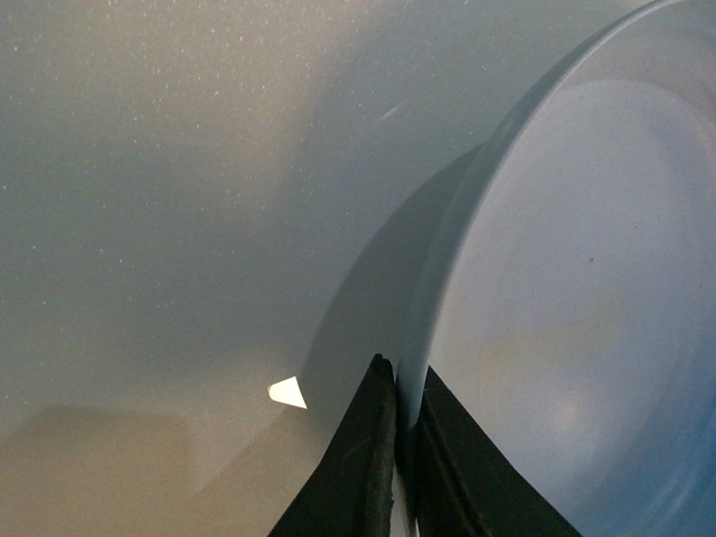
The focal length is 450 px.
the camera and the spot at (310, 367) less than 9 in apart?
yes
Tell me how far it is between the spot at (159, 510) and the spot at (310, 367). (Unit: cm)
about 5.3 cm
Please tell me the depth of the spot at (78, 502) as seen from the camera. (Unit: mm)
about 107 mm
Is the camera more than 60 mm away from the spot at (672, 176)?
yes
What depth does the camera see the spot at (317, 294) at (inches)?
about 4.7 in
